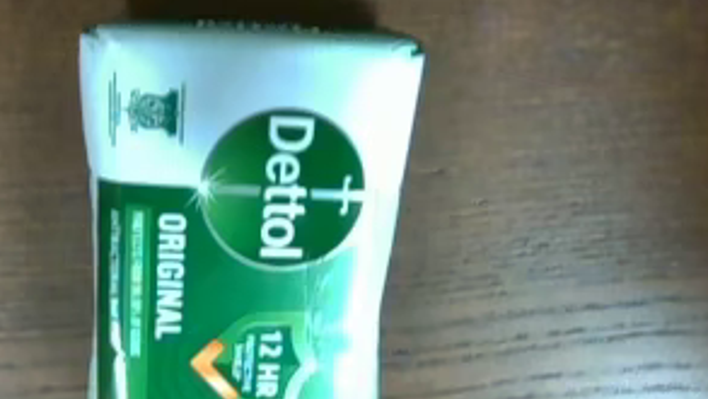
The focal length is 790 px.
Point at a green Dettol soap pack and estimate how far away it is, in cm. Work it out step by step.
Pixel: (247, 117)
Edge pixels: (95, 253), (387, 253)
Apparent size = 387 − 95 = 292 px
True size ≈ 5.1 cm
Distance from the camera = focal length × true size / apparent size = 790 × 5.1 / 292 = 13.8 cm
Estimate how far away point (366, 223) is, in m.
0.134
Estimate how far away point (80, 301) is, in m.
0.170
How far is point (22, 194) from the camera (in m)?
0.162
